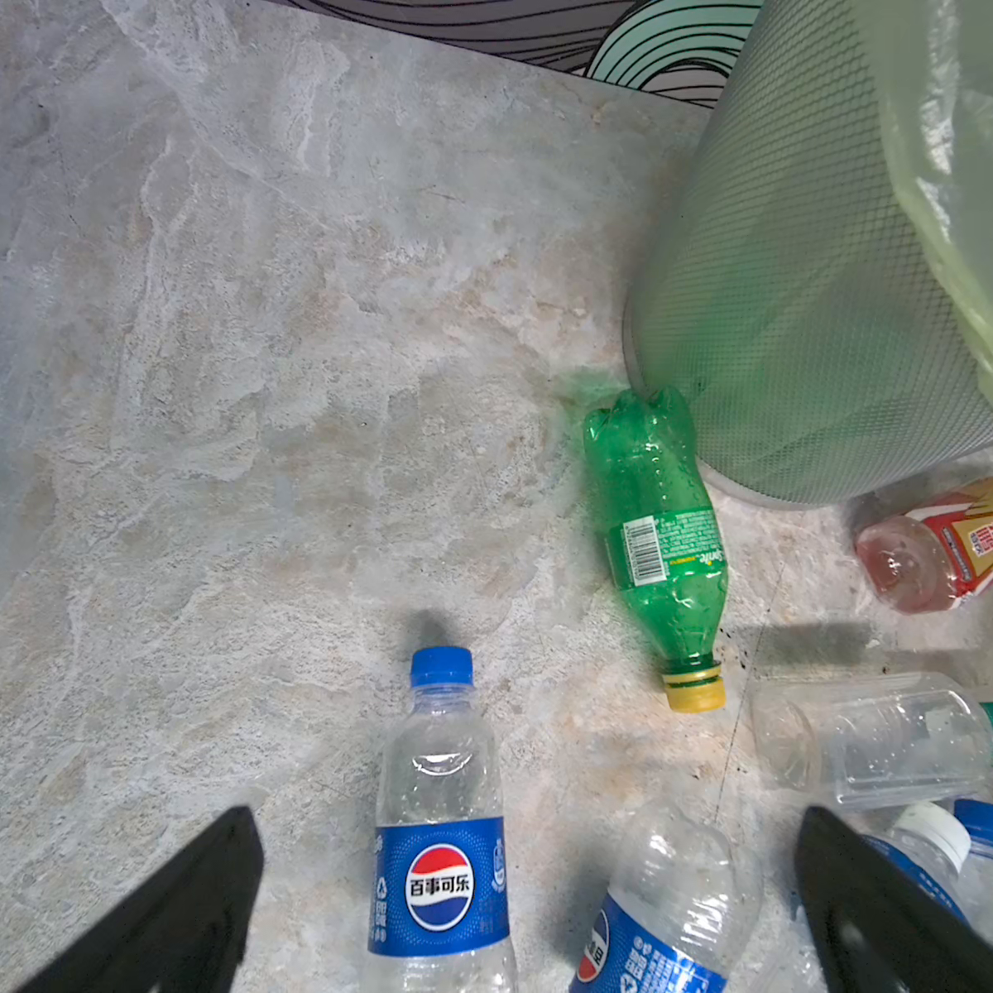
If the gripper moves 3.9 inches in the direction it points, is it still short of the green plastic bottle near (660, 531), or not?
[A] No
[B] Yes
B
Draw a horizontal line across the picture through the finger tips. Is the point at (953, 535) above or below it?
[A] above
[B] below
A
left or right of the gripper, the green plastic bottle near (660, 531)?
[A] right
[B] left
A
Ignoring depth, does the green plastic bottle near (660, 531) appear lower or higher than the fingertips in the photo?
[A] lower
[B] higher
B
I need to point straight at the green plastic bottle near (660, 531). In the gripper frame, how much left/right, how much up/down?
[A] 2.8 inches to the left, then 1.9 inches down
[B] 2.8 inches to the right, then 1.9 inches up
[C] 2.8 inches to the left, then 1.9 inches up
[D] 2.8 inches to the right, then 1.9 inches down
D
